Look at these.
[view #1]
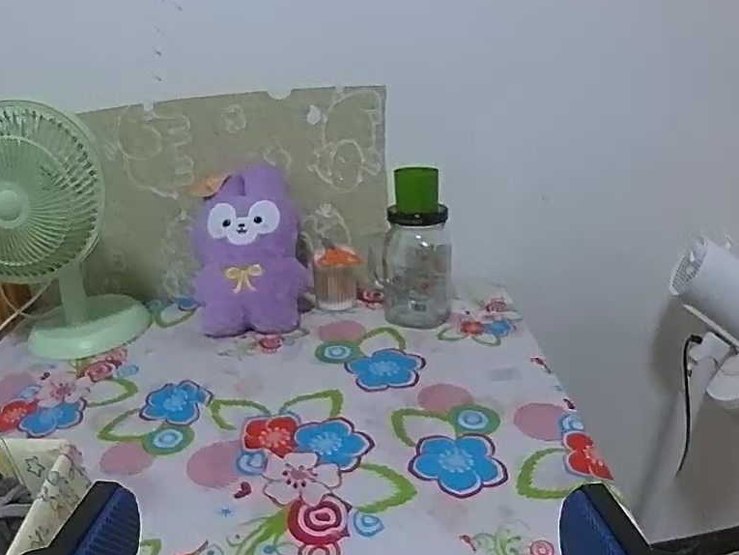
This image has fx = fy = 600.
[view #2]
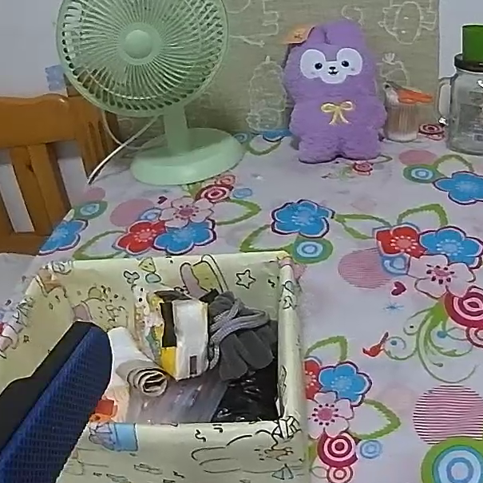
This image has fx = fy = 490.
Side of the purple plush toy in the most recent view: right.
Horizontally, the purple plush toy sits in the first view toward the left.
